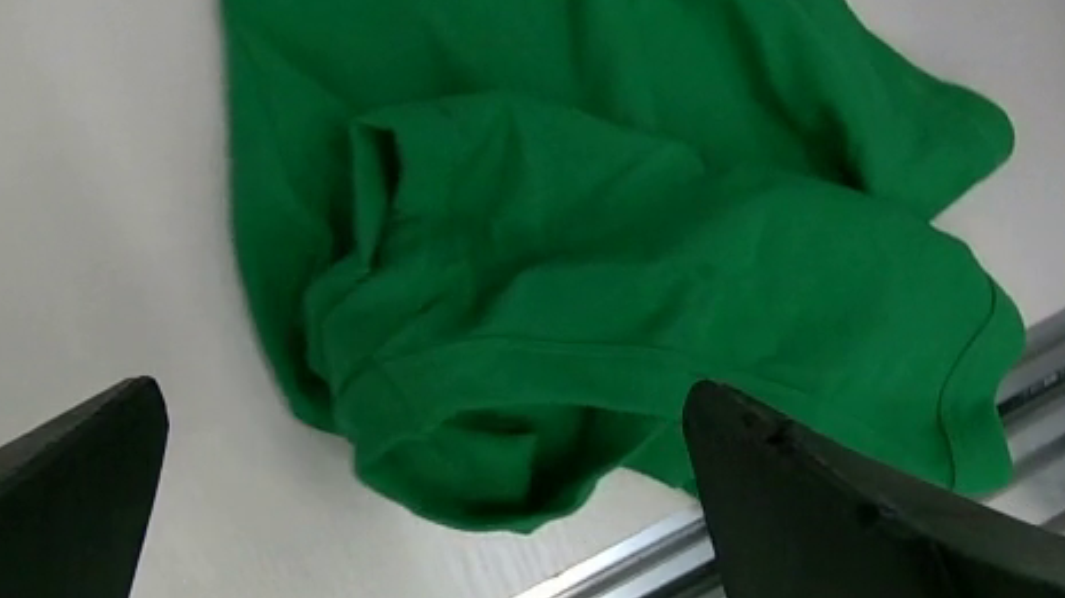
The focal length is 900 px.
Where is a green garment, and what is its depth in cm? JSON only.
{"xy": [580, 154], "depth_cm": 32.7}
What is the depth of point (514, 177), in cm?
32.0
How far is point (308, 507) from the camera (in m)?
0.33
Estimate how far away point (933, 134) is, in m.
0.35
